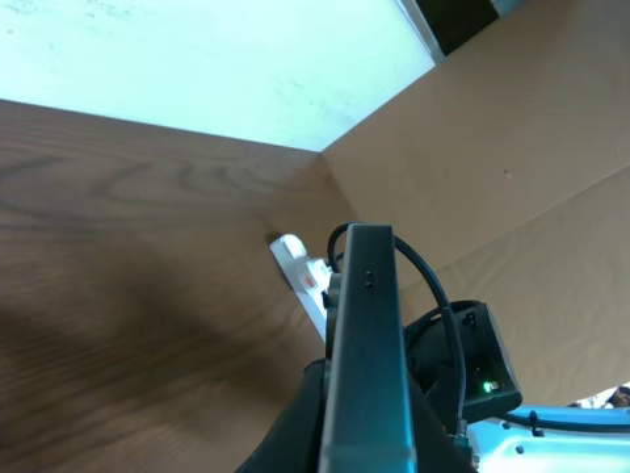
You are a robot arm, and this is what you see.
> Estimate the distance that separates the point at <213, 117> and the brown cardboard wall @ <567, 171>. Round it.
About 0.69 metres
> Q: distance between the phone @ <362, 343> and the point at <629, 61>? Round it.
About 0.96 metres
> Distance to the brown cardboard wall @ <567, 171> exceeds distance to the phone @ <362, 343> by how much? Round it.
About 0.74 metres
